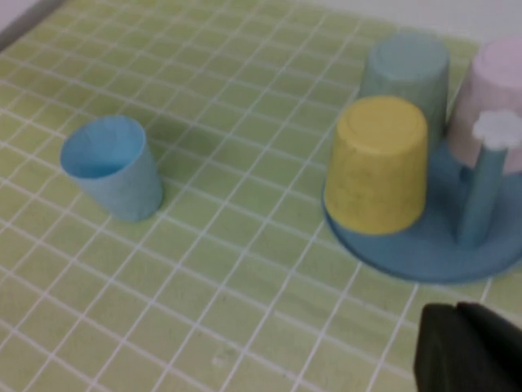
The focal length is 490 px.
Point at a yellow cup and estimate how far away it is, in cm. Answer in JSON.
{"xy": [378, 169], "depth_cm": 33.8}
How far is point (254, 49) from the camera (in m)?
0.620
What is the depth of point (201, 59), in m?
0.622
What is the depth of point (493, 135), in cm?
30.7
